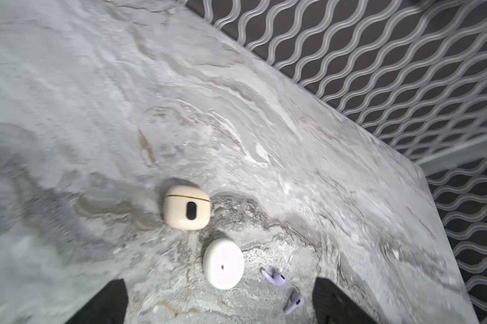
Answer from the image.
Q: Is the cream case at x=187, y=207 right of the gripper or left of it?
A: left
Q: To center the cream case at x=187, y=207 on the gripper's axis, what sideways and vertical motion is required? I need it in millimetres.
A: left 36 mm, down 54 mm
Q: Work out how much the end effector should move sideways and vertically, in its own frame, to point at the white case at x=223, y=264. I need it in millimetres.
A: right 4 mm, down 105 mm
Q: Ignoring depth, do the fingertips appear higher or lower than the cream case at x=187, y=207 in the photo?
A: lower
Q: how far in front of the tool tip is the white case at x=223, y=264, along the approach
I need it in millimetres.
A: 105 mm
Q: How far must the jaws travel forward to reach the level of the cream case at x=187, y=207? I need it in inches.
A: 5.2 in
